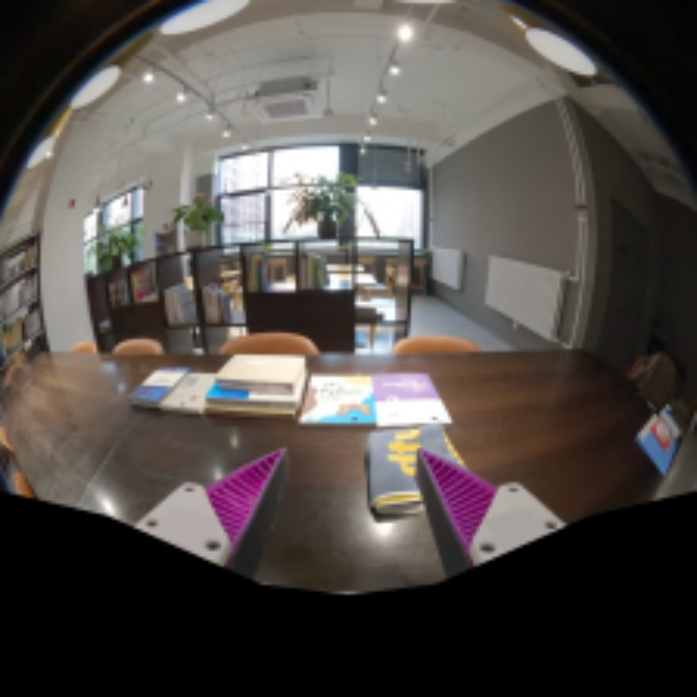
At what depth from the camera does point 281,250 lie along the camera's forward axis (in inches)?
207.58

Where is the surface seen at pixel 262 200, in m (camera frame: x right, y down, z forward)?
(-1.958, -3.342, 5.332)

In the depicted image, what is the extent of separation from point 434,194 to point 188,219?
5.10m

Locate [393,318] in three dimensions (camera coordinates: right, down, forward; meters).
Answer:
(0.314, -0.202, 1.896)

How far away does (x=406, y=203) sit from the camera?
17.652ft

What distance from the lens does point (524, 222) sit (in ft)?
7.87

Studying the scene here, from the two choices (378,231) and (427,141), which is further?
(427,141)

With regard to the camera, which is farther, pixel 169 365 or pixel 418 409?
pixel 169 365

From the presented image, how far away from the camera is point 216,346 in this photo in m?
2.04

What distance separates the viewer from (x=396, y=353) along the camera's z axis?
107.0 cm

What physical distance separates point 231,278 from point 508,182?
4523mm

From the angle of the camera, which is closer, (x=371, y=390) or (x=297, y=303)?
(x=371, y=390)

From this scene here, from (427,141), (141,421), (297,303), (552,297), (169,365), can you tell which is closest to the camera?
(141,421)

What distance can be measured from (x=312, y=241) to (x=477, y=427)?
1.50 meters

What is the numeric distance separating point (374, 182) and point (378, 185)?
0.330 feet

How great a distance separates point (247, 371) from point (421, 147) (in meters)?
6.21

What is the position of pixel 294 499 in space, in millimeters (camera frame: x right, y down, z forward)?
(-100, 276, 434)

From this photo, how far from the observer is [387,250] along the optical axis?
5567 millimetres

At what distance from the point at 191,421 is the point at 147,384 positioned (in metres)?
0.28

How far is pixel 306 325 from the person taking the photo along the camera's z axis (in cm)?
179.3

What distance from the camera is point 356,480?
0.48 meters

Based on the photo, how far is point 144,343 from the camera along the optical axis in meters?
1.07

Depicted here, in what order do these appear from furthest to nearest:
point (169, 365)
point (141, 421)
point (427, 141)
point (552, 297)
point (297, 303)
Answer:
point (427, 141) > point (552, 297) > point (297, 303) > point (169, 365) > point (141, 421)
